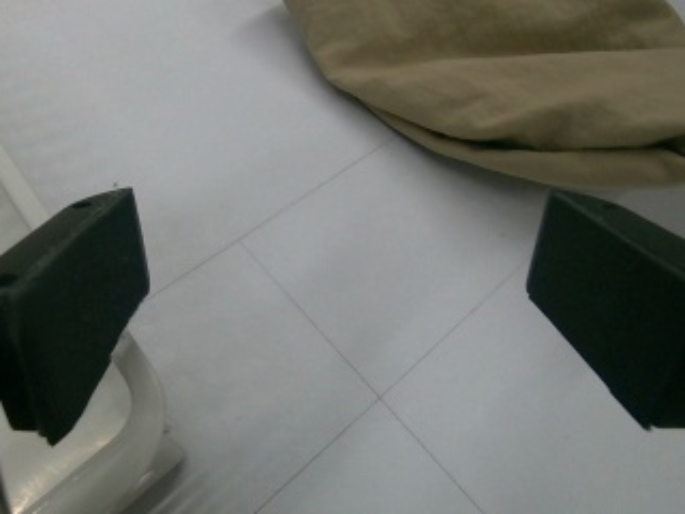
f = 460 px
Question: Need depth of the point at (x=384, y=367) from the camera. Give it in mm. Number only.
Answer: 184

Question: What depth does the camera see the cloth @ (x=538, y=97) at? Give it in mm. Number only.
Answer: 210

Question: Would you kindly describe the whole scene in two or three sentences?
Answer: Two dark gripper fingers reach in from the left and right above a pale surface marked with thin straight lines. A folded tan cloth lies at the top right, and part of a whitish, see-through object with a rounded corner is at the lower left.

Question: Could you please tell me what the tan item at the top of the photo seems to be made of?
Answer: It seems to be made of woven fabric.

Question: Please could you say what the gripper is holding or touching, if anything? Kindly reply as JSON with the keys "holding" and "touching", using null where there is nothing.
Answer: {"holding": null, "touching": null}

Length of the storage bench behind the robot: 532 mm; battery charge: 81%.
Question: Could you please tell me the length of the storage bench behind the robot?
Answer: It is 532 mm.

